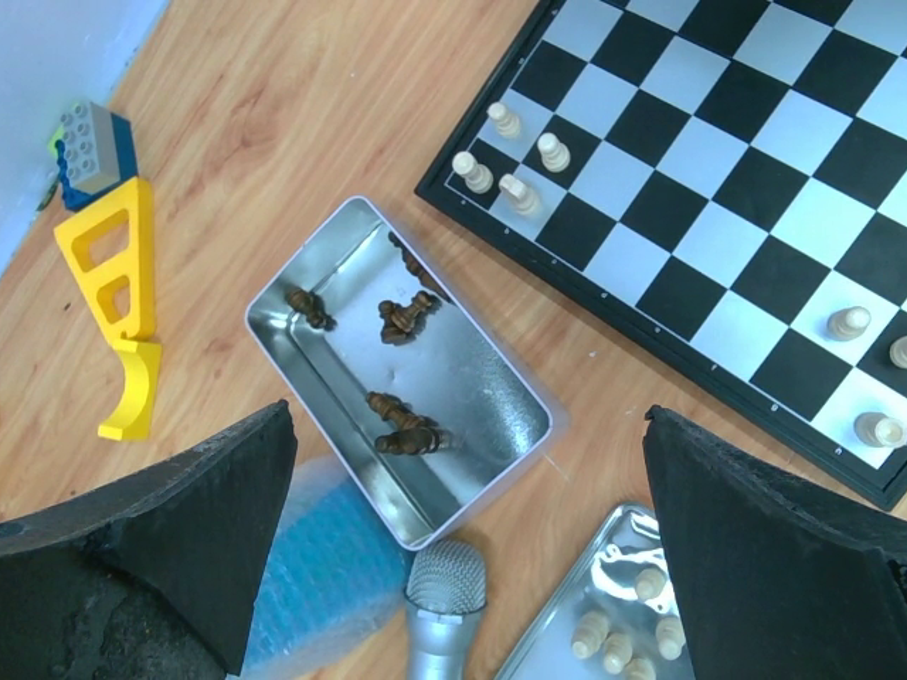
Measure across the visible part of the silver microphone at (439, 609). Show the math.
Physical span ≈ 4.3 cm
Opposite edges: (406, 609), (482, 609)
Span in the image = 482 − 406 = 76 px
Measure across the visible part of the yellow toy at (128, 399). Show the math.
Physical span ≈ 7.3 cm
Opposite edges: (122, 439), (137, 342)
Span in the image = √((137 − 122)² + (439 − 342)²) = 98 px
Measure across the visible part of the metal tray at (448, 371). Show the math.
Physical span ≈ 11.6 cm
Opposite edges: (324, 431), (465, 311)
Span in the image = √((465 − 324)² + (431 − 311)²) = 185 px
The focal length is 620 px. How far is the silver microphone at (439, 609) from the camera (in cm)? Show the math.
Distance from the camera = focal length × physical span ÷ span in the image = 620 × 4.3 ÷ 76 = 35.1 cm
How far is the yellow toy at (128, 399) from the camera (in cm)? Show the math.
Distance from the camera = focal length × physical span ÷ span in the image = 620 × 7.3 ÷ 98 = 46.2 cm
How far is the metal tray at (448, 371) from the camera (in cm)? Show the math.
Distance from the camera = focal length × physical span ÷ span in the image = 620 × 11.6 ÷ 185 = 38.9 cm
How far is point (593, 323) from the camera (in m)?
0.369
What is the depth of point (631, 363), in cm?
35.9
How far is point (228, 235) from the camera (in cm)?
46.9
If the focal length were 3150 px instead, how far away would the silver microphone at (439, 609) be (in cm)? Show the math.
Distance from the camera = focal length × physical span ÷ span in the image = 3150 × 4.3 ÷ 76 = 178.2 cm
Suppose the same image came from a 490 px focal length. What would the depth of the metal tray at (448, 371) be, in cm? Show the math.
Distance from the camera = focal length × physical span ÷ span in the image = 490 × 11.6 ÷ 185 = 30.7 cm
